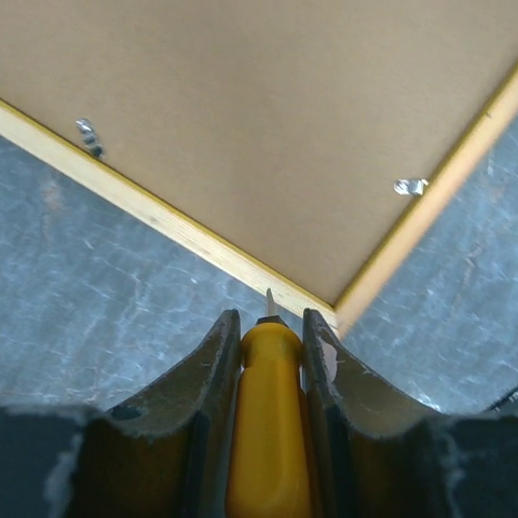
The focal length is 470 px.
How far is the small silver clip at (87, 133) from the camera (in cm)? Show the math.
Real size ≈ 2.5 cm
Edges: (80, 118), (100, 159)
Apparent size = √((100 - 80)² + (159 - 118)²) = 46 px
Depth = focal length · real size / apparent size = 470 · 2.5 / 46 = 25.5 cm
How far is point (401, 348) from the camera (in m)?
0.339
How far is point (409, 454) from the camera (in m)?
0.032
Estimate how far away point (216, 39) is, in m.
0.261
